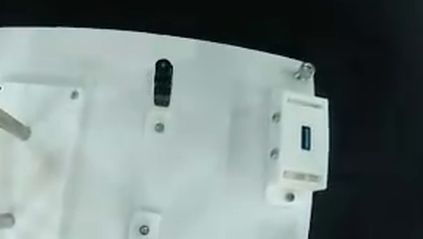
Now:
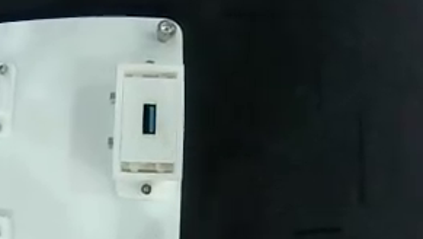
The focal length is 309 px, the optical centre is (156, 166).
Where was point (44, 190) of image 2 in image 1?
[200, 190]
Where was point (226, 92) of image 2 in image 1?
[341, 127]
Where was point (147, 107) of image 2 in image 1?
[304, 128]
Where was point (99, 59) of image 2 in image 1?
[253, 84]
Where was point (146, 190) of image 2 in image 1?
[289, 198]
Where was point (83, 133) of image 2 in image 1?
[240, 145]
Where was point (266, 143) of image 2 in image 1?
[367, 171]
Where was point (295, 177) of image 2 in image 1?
[385, 199]
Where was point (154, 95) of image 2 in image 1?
[309, 120]
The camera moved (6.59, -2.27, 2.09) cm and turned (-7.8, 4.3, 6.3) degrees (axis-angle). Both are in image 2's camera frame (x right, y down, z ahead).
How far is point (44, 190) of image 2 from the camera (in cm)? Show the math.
Same point in image 1: (200, 190)
Lens distortion: too large to triangulate
Depth by eye ≈ 14.3 cm
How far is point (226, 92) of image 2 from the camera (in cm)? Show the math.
Same point in image 1: (341, 127)
Lens distortion: too large to triangulate
Depth by eye ≈ 15.5 cm
